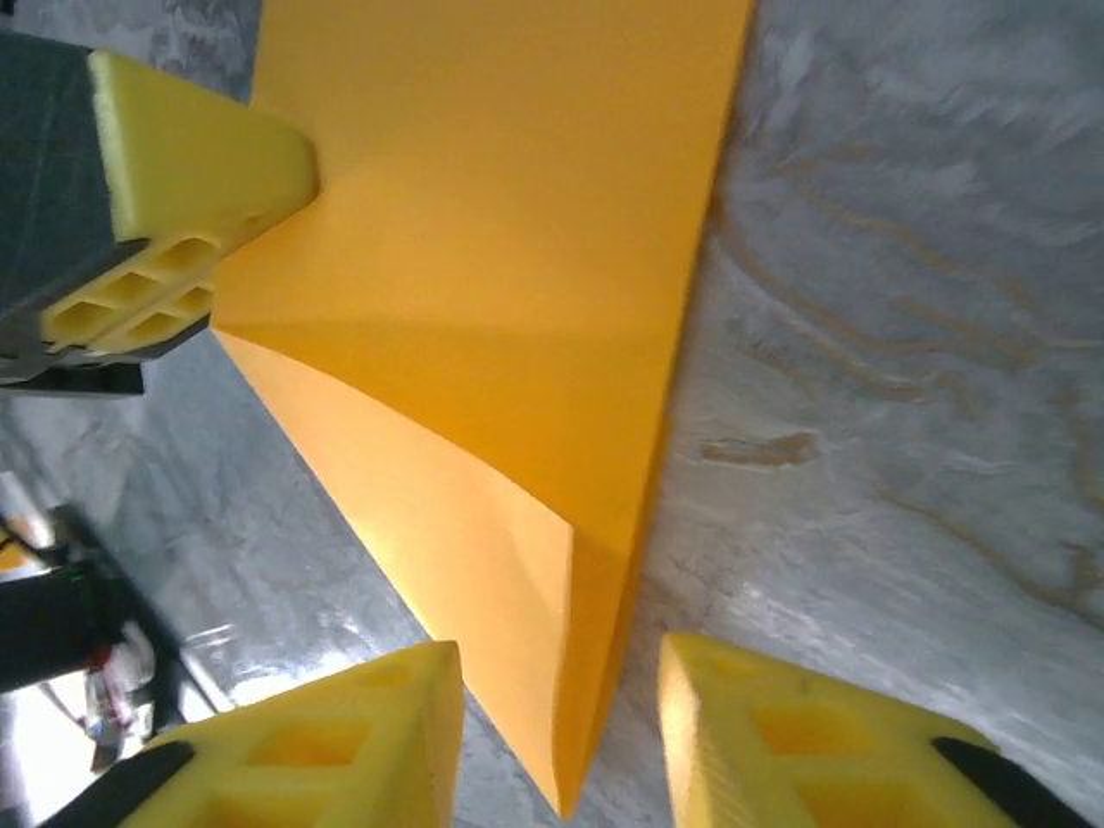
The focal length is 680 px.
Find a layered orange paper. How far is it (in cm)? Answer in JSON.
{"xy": [454, 332], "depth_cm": 14.8}
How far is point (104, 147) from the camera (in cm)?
11.8
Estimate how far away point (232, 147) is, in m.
0.131
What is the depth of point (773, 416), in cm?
12.8
